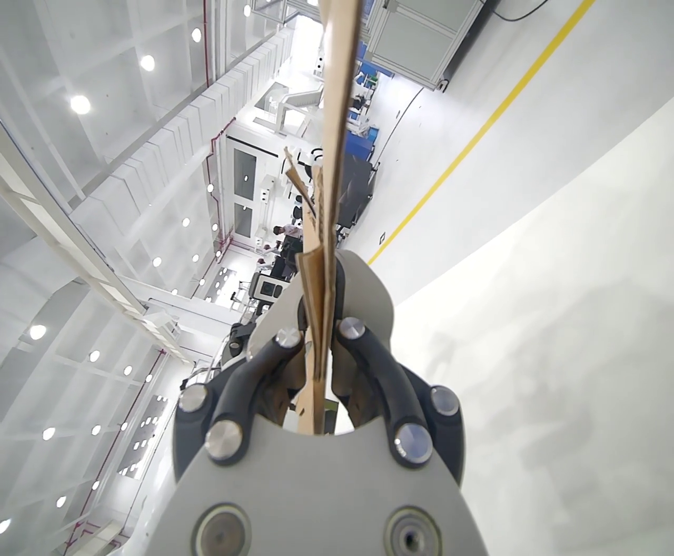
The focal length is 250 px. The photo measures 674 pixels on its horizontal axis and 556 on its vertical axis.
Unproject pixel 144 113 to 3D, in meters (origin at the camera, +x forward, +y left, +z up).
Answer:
(3.818, 2.919, 2.424)

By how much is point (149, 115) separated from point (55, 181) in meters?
1.916

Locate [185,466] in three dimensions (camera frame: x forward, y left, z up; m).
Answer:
(0.055, 0.033, -0.046)

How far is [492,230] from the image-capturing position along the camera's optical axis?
1.170 m

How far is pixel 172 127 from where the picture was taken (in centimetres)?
381.2

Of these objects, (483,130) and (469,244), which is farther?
(483,130)

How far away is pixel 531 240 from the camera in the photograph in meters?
0.265

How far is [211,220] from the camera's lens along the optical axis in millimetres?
6014

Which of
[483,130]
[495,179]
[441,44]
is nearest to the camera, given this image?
[495,179]

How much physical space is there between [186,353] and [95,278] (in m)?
3.340

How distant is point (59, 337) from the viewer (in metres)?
3.582

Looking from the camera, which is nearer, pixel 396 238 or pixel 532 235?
pixel 532 235

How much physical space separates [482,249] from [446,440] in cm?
33.5

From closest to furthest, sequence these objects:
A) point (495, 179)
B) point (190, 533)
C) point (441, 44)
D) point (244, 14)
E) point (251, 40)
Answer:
point (190, 533), point (495, 179), point (441, 44), point (244, 14), point (251, 40)

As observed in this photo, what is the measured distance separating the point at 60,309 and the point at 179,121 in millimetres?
3395

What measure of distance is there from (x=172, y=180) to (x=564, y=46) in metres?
4.953

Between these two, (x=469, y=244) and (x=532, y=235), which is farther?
(x=469, y=244)

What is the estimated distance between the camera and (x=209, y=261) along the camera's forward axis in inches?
241.17

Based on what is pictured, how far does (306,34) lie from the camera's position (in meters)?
5.541

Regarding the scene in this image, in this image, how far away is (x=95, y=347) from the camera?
433.7 centimetres

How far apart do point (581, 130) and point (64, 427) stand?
23.436 ft

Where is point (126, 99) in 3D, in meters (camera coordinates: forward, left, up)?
(3.451, 2.937, 2.431)

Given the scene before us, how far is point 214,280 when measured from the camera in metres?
6.145
